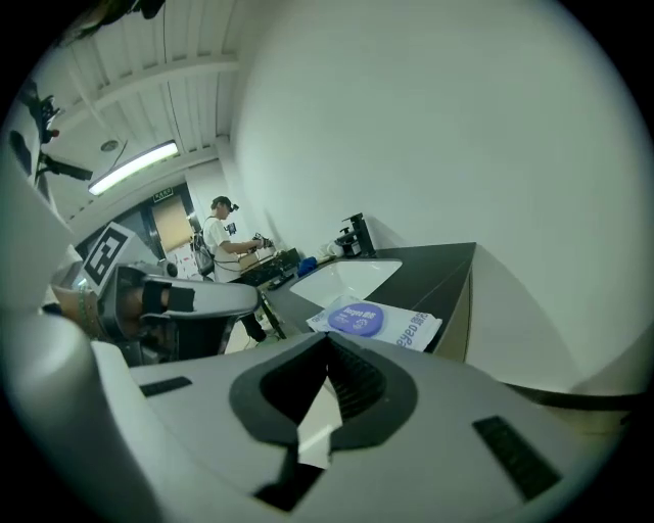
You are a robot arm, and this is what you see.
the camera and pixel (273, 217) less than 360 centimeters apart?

yes

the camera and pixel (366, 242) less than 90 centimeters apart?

yes

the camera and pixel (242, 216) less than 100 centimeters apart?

no

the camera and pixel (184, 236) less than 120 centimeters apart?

no

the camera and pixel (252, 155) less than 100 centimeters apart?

no

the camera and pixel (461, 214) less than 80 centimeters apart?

yes

